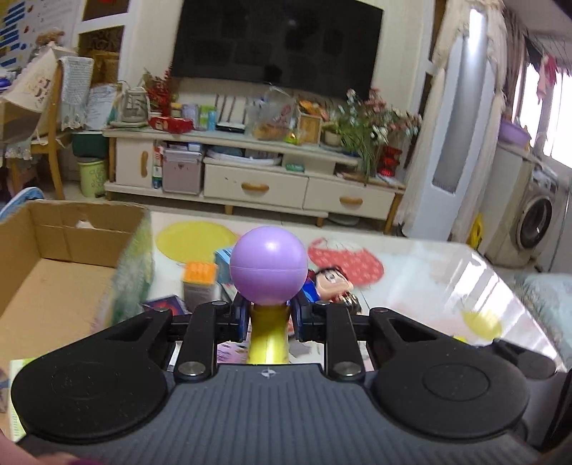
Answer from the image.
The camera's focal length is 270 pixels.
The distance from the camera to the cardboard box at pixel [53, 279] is 0.268 metres.
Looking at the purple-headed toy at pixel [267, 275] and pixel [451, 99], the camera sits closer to the purple-headed toy at pixel [267, 275].
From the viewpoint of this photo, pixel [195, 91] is 1.350 metres away.
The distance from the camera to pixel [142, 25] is 1.105 metres.
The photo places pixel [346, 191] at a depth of 1.357 metres.
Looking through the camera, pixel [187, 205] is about 1.397 metres away.
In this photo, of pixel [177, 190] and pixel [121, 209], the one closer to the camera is pixel [121, 209].
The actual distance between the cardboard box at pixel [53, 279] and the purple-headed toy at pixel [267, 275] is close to 0.340 metres.
